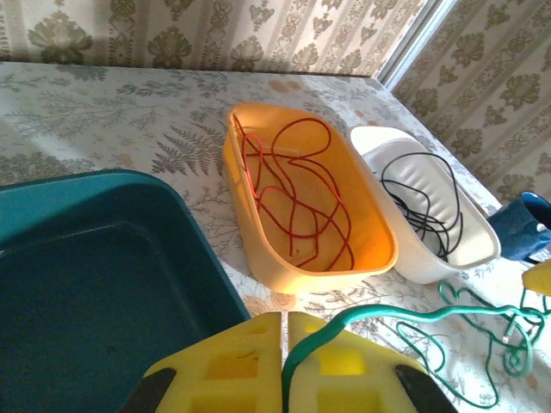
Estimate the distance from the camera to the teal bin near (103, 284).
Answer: Around 0.275 m.
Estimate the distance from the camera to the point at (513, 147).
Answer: Around 0.680 m.
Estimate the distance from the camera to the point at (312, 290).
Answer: Around 0.335 m.
